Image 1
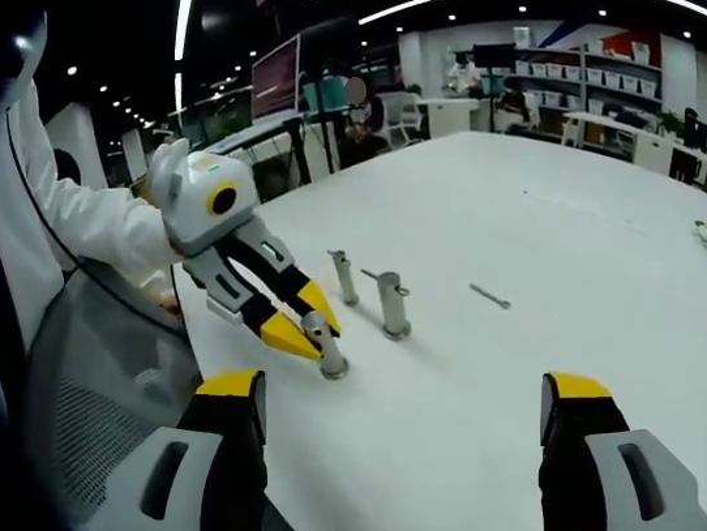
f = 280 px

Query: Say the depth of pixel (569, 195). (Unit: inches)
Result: 16 inches
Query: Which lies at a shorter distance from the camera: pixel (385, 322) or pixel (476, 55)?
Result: pixel (385, 322)
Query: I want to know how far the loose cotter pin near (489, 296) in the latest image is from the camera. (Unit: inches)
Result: 10 inches
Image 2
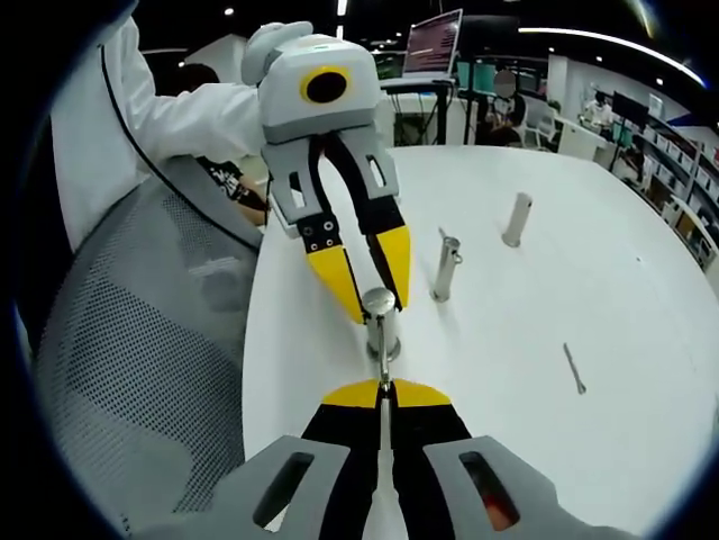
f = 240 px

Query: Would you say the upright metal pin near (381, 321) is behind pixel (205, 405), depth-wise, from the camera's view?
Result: no
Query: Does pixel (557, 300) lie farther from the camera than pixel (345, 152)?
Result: yes
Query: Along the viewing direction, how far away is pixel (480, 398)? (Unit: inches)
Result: 6 inches
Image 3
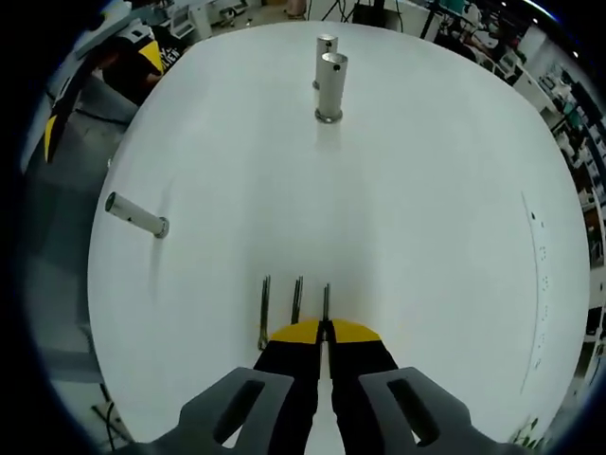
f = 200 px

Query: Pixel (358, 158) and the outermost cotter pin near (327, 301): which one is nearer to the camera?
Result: the outermost cotter pin near (327, 301)
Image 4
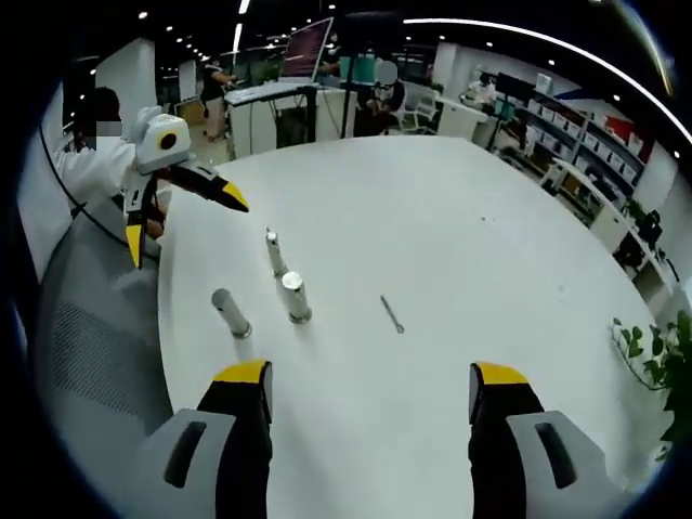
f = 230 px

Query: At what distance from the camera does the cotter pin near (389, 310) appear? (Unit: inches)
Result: 10 inches
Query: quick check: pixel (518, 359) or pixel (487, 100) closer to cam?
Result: pixel (518, 359)
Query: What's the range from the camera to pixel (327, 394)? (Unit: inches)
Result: 8 inches
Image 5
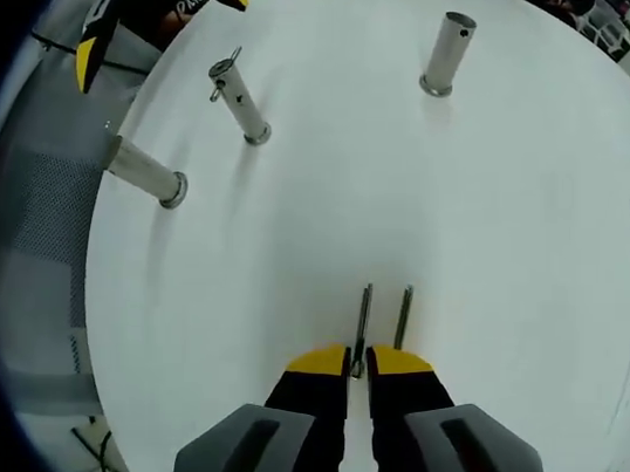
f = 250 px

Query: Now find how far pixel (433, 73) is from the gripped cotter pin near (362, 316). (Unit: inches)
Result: 6 inches
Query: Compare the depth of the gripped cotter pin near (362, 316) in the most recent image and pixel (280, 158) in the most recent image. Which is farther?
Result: pixel (280, 158) in the most recent image
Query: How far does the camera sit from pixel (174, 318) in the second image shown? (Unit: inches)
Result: 7 inches
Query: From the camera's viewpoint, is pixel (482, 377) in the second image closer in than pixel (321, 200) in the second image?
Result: no
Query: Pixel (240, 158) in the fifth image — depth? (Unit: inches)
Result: 6 inches
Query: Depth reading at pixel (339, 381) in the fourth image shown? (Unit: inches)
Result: 8 inches
